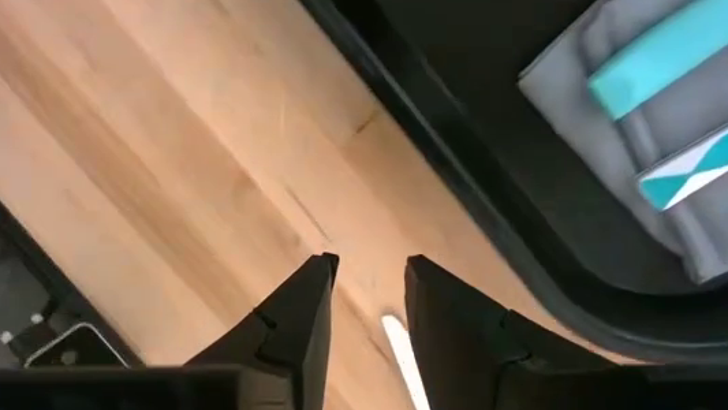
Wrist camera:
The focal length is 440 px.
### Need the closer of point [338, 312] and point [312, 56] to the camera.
point [312, 56]

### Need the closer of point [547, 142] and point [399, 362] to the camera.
point [547, 142]

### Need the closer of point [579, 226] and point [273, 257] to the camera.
point [579, 226]

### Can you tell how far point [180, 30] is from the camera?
20.2 cm

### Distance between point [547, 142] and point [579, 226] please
3.9 cm

